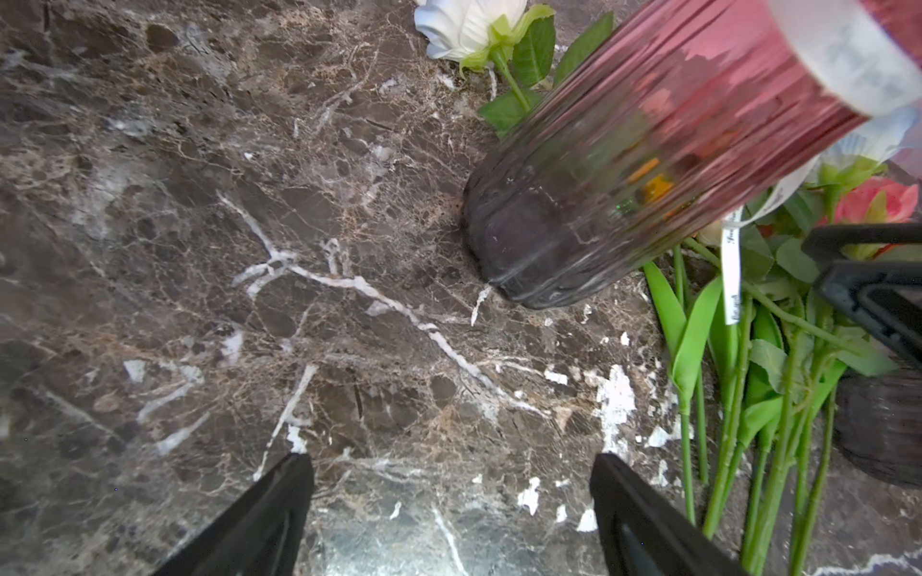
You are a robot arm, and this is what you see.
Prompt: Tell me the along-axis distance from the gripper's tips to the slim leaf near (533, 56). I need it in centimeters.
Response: 19.2cm

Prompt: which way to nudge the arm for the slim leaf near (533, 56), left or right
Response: right

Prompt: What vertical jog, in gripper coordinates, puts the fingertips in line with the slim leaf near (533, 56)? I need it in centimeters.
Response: up: 11.9cm

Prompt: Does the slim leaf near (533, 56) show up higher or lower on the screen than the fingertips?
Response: higher

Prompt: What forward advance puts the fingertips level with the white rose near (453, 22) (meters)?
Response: 0.180m

